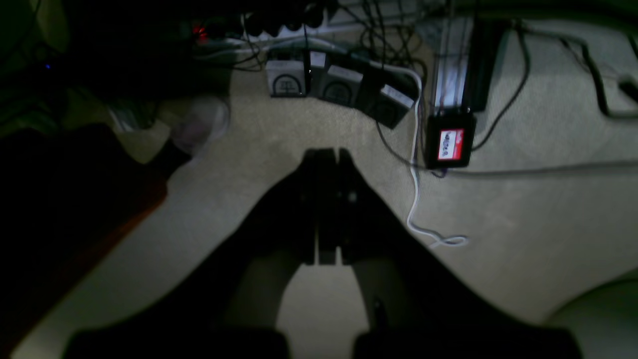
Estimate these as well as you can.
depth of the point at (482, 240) 0.349 m.
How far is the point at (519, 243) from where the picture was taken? 0.345 m.
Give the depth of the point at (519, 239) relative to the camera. 0.341 m.
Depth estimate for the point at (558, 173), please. 0.295 m.
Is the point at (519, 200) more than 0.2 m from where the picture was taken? Yes.
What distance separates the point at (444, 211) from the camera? 0.338 m.
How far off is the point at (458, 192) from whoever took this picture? 0.322 m.
